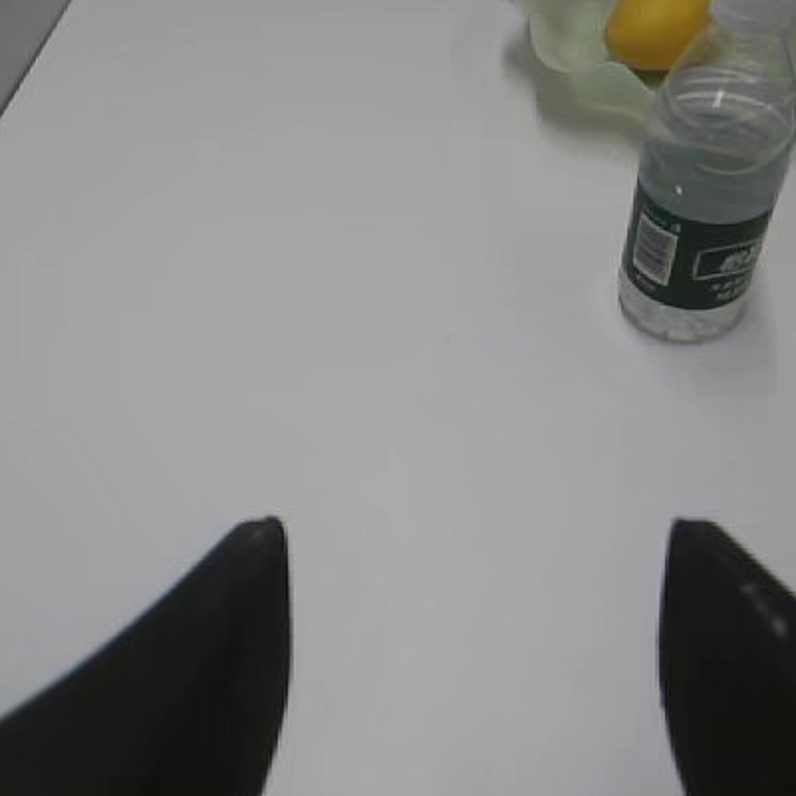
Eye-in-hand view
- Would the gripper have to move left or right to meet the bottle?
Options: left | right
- right
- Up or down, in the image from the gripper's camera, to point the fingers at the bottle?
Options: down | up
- up
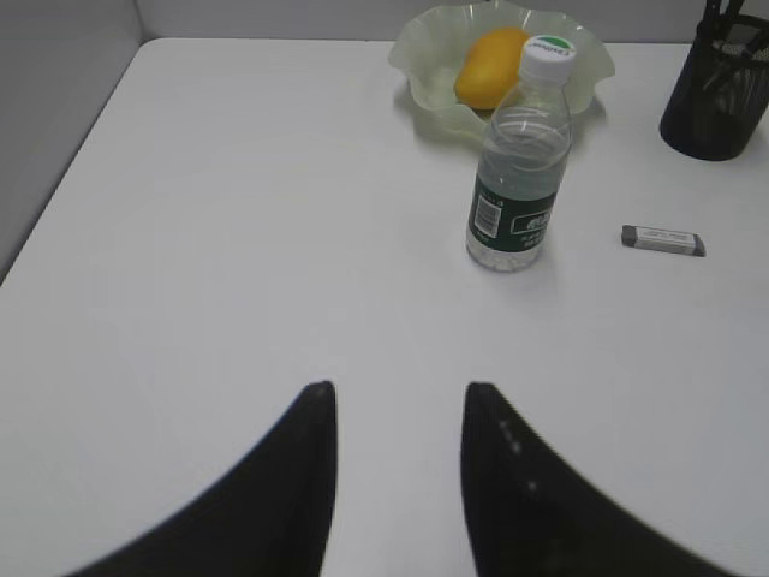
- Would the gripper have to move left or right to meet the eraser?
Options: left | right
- right
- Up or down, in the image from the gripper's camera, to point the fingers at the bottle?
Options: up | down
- up
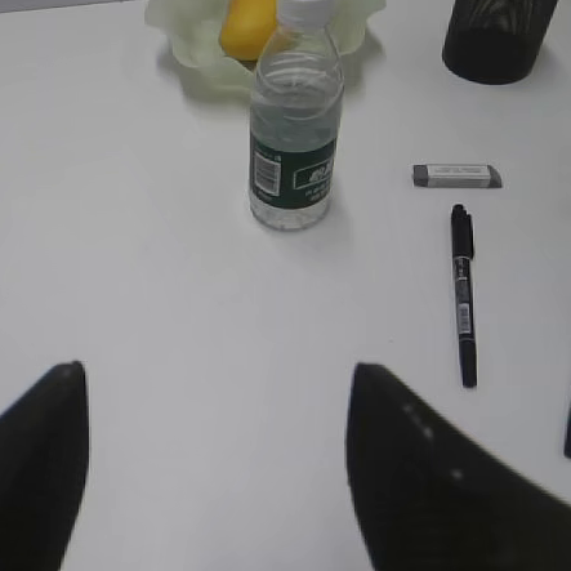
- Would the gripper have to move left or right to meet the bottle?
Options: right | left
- right
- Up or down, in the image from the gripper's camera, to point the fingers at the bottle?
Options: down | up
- up
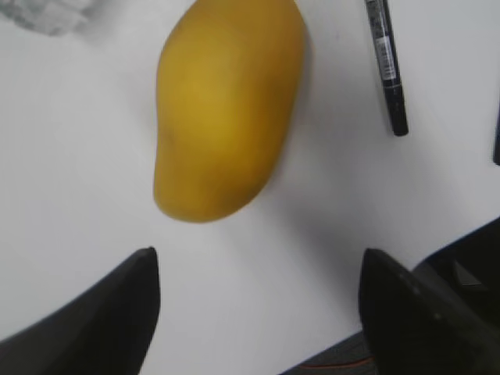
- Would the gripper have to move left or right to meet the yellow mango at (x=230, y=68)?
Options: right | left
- left
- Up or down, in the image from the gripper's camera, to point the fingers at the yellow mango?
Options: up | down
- up
